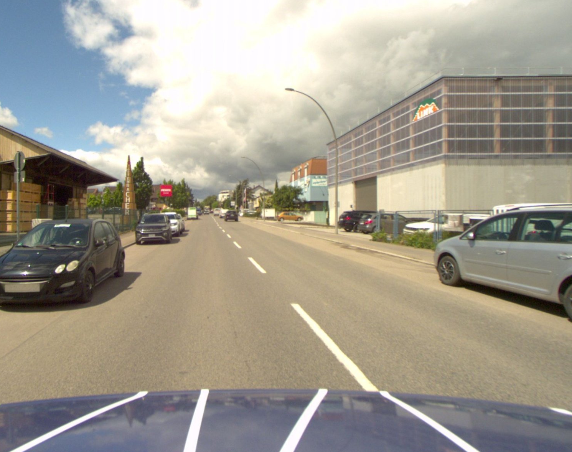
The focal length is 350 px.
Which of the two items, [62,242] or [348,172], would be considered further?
[348,172]

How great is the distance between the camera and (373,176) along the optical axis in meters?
43.1

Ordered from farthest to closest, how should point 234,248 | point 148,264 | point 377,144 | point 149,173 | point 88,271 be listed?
point 149,173, point 377,144, point 234,248, point 148,264, point 88,271

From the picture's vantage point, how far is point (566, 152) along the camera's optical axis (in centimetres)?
3354

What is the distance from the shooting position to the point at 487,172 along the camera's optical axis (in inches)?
1266

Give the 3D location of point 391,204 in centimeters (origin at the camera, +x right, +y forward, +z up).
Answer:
(1021, 3952, 228)

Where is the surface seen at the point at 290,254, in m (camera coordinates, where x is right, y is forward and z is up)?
(0.00, 14.10, -1.13)

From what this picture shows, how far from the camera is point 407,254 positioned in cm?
1506

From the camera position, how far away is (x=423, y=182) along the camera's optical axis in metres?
34.3

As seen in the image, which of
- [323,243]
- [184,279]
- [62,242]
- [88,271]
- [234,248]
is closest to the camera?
[88,271]

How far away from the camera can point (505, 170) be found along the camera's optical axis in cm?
3249

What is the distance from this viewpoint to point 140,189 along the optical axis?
43.0 m

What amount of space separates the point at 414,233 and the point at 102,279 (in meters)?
14.7

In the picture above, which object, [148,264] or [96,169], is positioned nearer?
[148,264]

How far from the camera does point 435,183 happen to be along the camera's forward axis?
3281 centimetres

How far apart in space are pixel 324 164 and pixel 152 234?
177ft

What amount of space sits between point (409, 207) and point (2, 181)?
34365 millimetres

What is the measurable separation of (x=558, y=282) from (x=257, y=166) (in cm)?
4969

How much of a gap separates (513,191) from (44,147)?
36.5 meters

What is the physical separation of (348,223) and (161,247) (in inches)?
633

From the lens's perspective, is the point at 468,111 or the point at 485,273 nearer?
the point at 485,273

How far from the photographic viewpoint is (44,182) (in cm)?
2380

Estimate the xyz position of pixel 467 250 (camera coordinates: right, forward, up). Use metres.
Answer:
(3.34, 7.79, -0.45)
